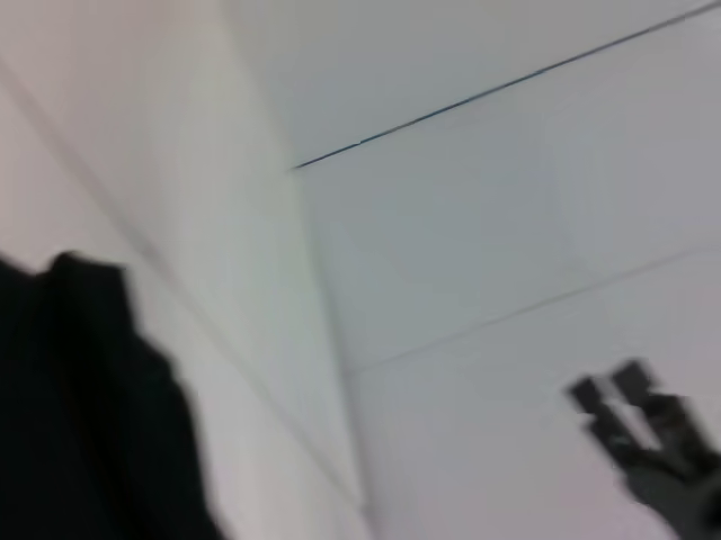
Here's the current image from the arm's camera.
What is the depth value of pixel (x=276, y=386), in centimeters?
56.3
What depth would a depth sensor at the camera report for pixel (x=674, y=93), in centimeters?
97.0
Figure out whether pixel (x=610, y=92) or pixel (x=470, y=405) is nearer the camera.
pixel (x=470, y=405)
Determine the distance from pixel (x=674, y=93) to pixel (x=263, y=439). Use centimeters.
79.8
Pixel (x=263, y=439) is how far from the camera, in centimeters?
48.3
